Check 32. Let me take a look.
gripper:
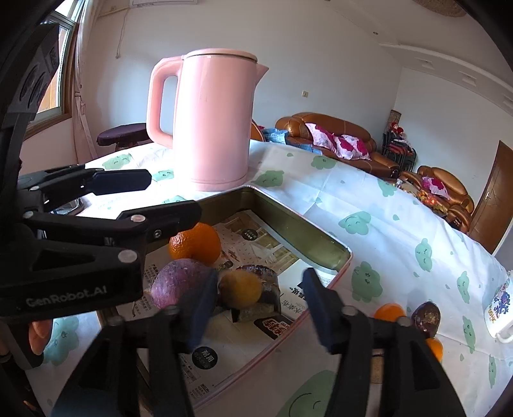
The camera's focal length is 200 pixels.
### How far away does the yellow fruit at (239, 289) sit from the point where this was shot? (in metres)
0.118 m.

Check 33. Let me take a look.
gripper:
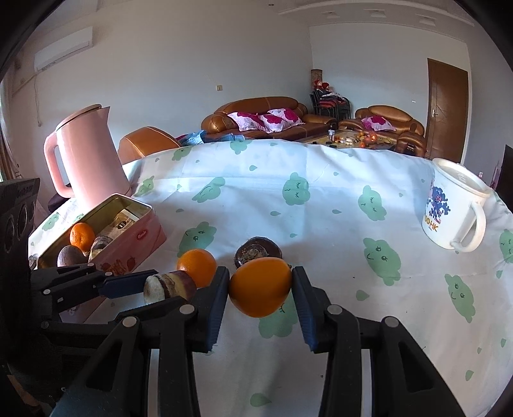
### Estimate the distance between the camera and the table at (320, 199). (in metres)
0.285 m.

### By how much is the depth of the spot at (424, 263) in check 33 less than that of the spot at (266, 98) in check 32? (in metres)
2.073 m.

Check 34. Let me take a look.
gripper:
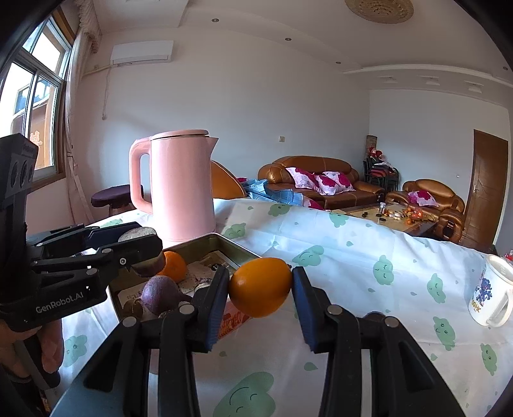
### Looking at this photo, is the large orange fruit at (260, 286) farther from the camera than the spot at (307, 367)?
Nope.

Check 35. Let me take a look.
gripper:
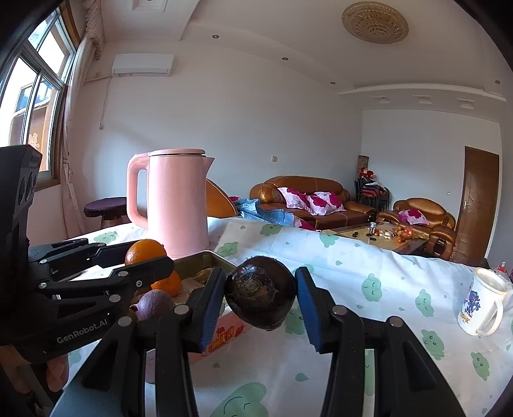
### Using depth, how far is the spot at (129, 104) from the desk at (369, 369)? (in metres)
2.799 m.

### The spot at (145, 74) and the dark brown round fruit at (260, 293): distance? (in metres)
2.826 m.

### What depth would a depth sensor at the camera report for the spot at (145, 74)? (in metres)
1.651 m.

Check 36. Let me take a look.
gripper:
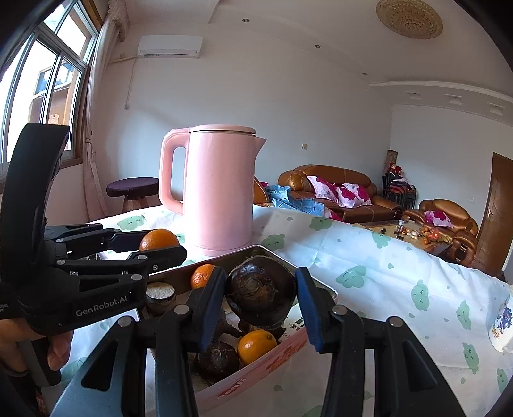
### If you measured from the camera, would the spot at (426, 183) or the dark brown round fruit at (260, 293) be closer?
The dark brown round fruit at (260, 293).

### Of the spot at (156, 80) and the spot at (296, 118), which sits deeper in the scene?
The spot at (296, 118).

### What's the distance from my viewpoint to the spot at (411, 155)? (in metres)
3.138 m.

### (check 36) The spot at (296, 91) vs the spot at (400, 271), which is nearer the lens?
The spot at (400, 271).

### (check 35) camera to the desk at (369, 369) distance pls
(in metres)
0.149 m.

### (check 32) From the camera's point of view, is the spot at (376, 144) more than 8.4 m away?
Nope.

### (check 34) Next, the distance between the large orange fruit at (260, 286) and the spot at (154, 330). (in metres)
0.061 m.

